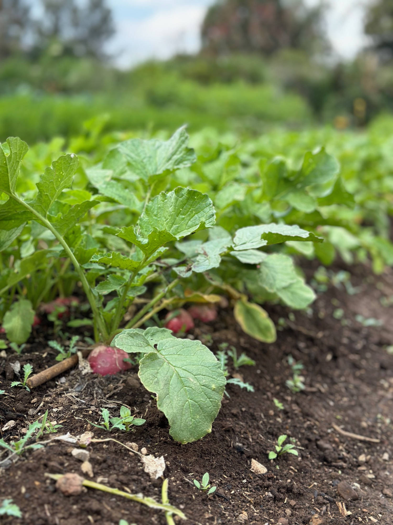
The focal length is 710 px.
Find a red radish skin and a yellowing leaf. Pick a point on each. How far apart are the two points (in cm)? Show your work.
Red radish skin: pixel (108, 360), depth ≈ 63.9 cm
Yellowing leaf: pixel (254, 321), depth ≈ 77.2 cm
Gap across the image ≈ 14.4 cm
Depth gap = 77.2 - 63.9 = 13.3 cm
Straight-line distance = sqrt(gap across the image^2 + depth gap^2) = sqrt(14.4^2 + 13.3^2) = 19.6 cm
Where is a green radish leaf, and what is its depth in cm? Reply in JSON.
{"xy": [178, 379], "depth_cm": 55.9}
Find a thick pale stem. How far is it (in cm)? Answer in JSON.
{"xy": [75, 264], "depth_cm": 61.3}
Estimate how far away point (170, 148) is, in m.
0.70
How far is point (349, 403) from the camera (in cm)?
78.4
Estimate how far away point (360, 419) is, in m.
0.76
